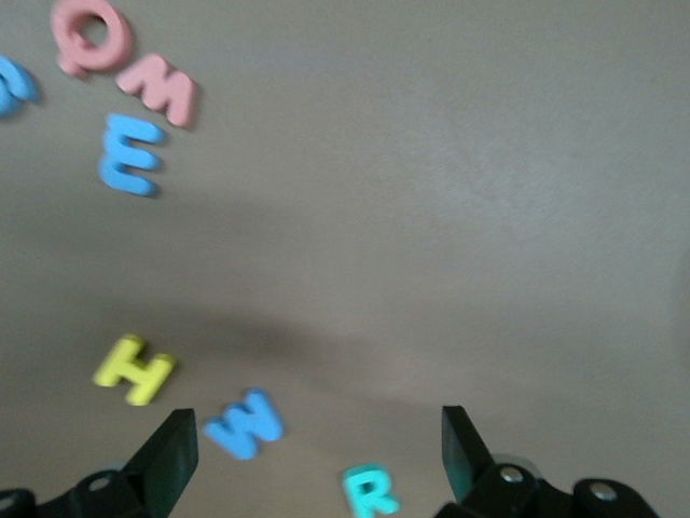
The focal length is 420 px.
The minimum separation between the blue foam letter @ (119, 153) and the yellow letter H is 7.7 centimetres.
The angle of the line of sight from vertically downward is 10 degrees.
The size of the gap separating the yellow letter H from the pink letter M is 11.5 centimetres.
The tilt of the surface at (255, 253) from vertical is 90 degrees.
